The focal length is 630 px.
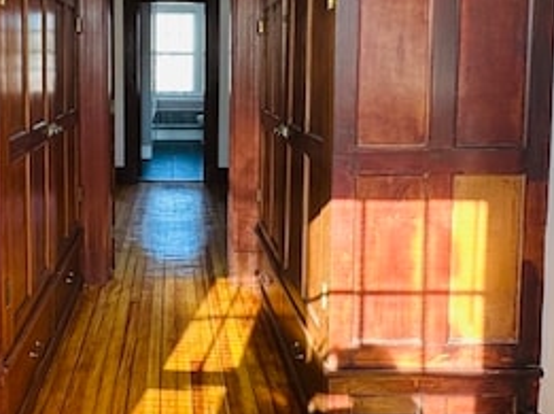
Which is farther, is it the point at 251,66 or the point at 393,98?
the point at 251,66

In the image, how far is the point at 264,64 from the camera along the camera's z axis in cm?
377

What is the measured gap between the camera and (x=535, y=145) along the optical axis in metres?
2.31

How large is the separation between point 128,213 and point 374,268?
13.0 feet

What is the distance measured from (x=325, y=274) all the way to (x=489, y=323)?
579 mm

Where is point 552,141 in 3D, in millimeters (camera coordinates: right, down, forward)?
(908, -244, 2297)

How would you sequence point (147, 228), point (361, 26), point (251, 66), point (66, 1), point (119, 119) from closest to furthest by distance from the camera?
point (361, 26) < point (66, 1) < point (251, 66) < point (147, 228) < point (119, 119)

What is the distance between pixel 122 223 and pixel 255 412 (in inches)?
122

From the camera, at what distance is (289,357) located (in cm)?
302

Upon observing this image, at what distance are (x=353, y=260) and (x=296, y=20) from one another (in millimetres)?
1131

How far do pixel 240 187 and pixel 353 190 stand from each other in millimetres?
2026

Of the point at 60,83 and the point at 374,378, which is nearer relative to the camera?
the point at 374,378

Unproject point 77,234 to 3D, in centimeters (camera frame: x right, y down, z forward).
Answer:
(-119, 16, 370)

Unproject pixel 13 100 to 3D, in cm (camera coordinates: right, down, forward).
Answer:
(-98, -39, 221)

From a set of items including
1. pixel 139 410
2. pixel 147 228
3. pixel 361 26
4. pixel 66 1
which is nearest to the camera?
pixel 361 26

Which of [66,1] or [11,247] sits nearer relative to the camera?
[11,247]

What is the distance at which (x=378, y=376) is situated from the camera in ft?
7.87

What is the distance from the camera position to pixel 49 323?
293 cm

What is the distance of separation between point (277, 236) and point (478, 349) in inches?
47.7

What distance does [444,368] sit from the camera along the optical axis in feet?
7.99

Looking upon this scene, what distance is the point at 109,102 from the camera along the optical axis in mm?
3895

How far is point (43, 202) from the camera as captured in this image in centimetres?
279

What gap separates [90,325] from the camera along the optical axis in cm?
346
